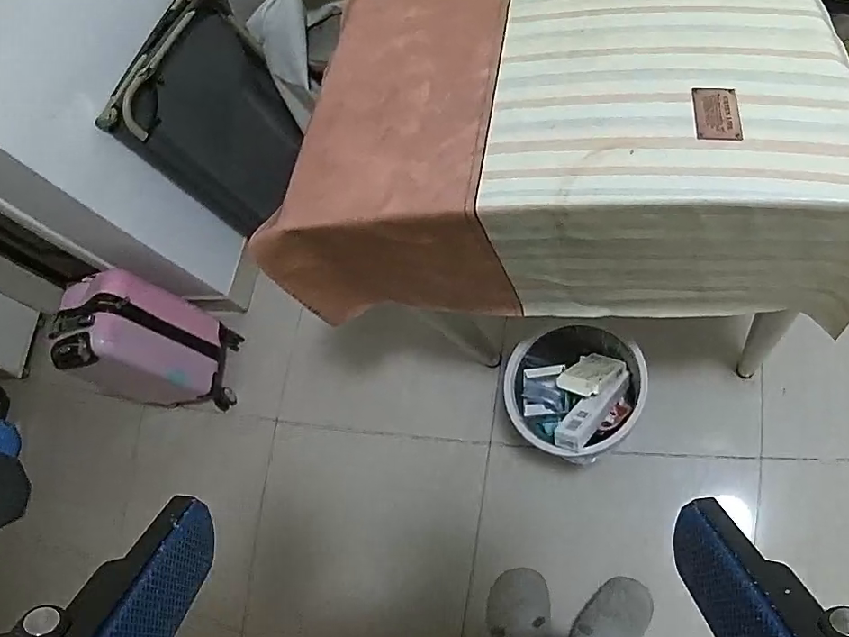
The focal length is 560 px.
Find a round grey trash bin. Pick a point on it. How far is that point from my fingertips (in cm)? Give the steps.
Where the fingertips would meet: pixel (448, 494), depth ≈ 12.9 cm
Round grey trash bin: pixel (531, 434), depth ≈ 91.6 cm
Ahead = object depth - fingertip depth = 91.6 - 12.9 = 78.7 cm
Right of the fingertips ≈ 14.7 cm
Down from the fingertips ≈ 12.0 cm
Total distance = sqrt(ahead^2 + right^2 + down^2) = sqrt(78.7^2 + 14.7^2 + 12.0^2) = 81.0 cm
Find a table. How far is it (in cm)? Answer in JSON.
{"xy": [627, 110], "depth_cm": 53.6}
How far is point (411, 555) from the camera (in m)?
1.16
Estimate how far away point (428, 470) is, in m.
1.22
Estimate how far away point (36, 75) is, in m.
0.87
